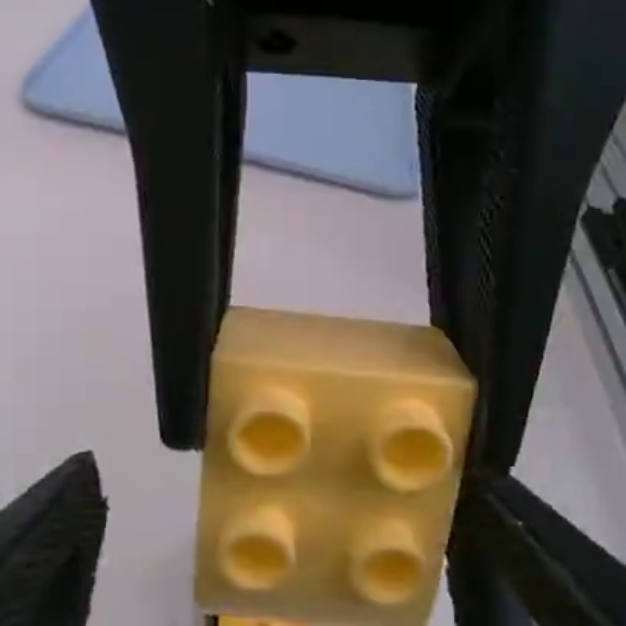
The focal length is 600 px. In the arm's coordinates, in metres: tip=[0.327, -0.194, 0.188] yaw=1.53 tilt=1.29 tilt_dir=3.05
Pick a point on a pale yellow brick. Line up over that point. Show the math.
Pale yellow brick: at (338, 490)
Where the gripper would land: (273, 480)
Error right in the image ~ 0.004 m
Error up in the image ~ -0.012 m
Image right, in the arm's axes = (cos(yaw), sin(yaw)) = (cos(1.53), sin(1.53)) = (0.041, 0.999)
Image up, in the arm's axes = (-sin(yaw), cos(yaw)) = (-0.999, 0.041)
Move = error right * image right + error up * image up = 0.004 * (0.041, 0.999) + (-0.012) * (-0.999, 0.041) = (0.012, 0.004) m
Target = tip + move = (0.327, -0.194) + (0.012, 0.004) = (0.339, -0.190) m
Length of the move = sqrt(0.012**2 + 0.004**2) = 0.013 m
Lined up before the move (within 0.02 m)? 0.013 < 0.02, so yes
